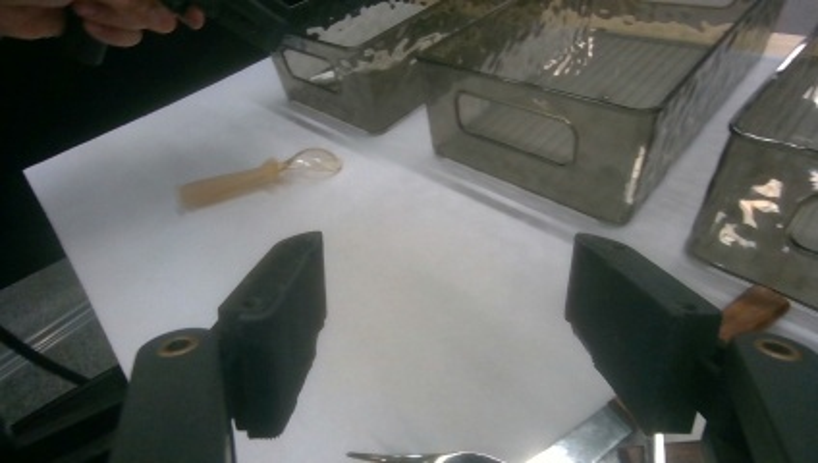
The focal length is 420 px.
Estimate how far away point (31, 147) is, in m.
1.016
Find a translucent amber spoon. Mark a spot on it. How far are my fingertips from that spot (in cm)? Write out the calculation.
Where the fingertips would meet: pixel (441, 256), depth ≈ 11.2 cm
Translucent amber spoon: pixel (313, 161), depth ≈ 34.8 cm
Forward = object depth − fingertip depth = 34.8 − 11.2 = 23.6 cm
Right of the fingertips ≈ -8.7 cm
Down from the fingertips ≈ -6.5 cm
Distance = √(forward² + right² + down²) = √(23.6² + (-8.7)² + (-6.5)²) = 26.0 cm
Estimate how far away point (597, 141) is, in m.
0.216
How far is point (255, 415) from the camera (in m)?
0.070
